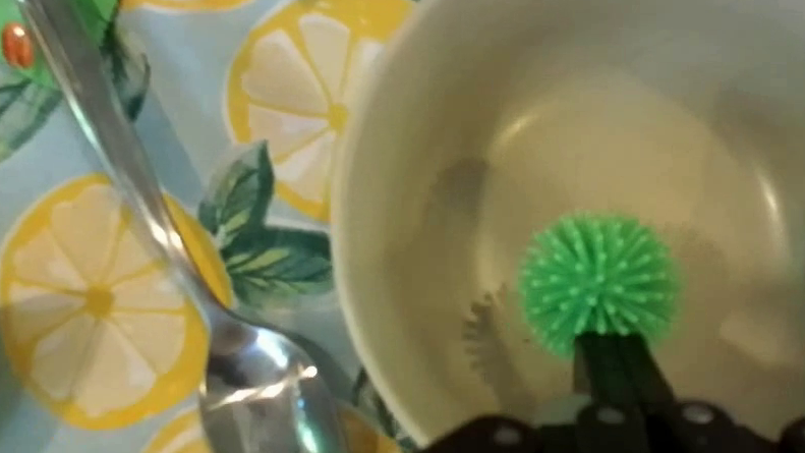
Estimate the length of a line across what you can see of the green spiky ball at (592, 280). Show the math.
Physical size ≈ 3.7 cm
Opposite edges: (520, 294), (673, 266)
Size in pixels = √((673 - 520)² + (294 - 266)²) = 156 px
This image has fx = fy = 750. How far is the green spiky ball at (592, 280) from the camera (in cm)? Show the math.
Distance from the camera = focal length · physical size / size in pixels = 750 · 3.7 / 156 = 17.8 cm
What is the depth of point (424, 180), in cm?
20.1
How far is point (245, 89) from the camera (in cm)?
23.9
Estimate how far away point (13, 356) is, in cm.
23.7
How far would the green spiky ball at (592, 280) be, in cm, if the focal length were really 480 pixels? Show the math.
Distance from the camera = focal length · physical size / size in pixels = 480 · 3.7 / 156 = 11.4 cm
